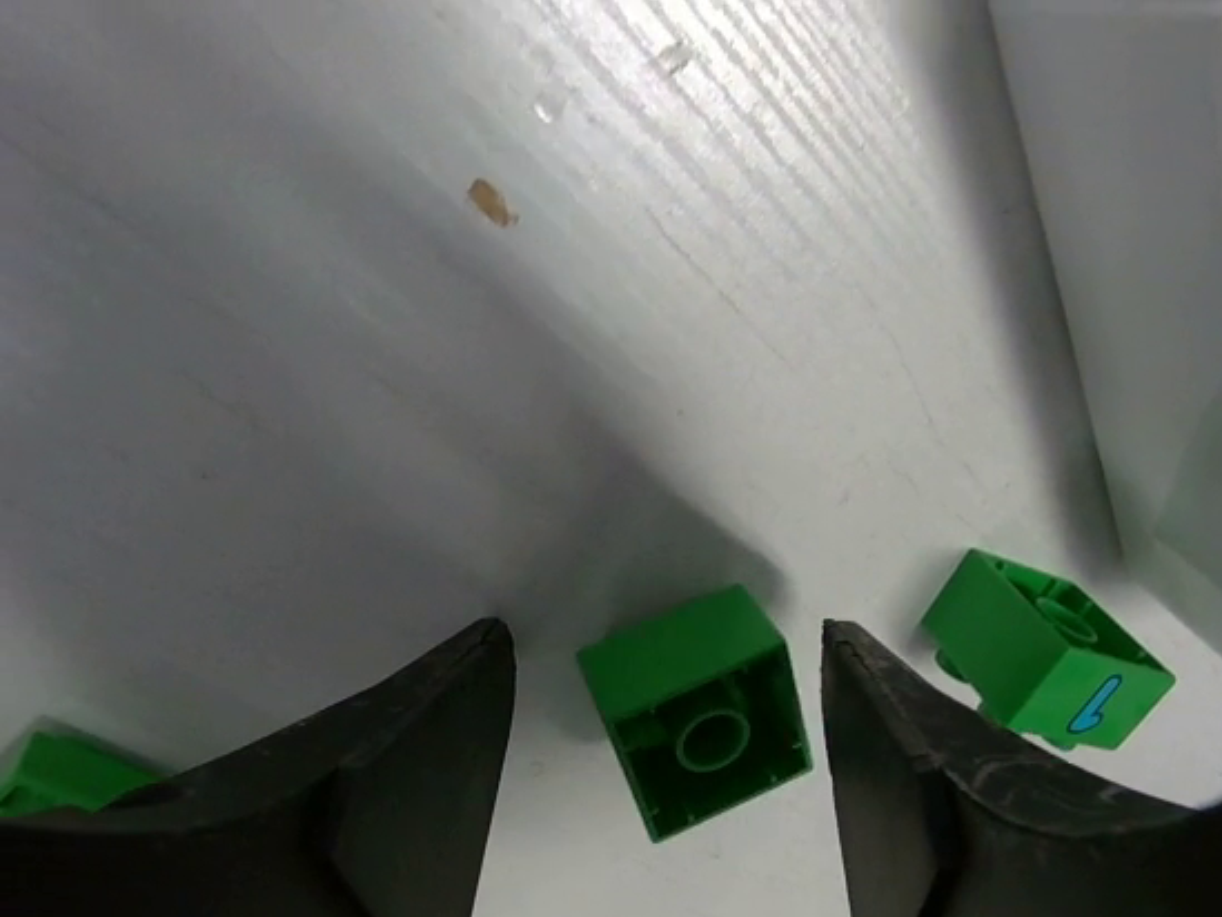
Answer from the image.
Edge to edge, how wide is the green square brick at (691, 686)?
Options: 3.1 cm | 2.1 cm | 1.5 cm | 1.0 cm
3.1 cm

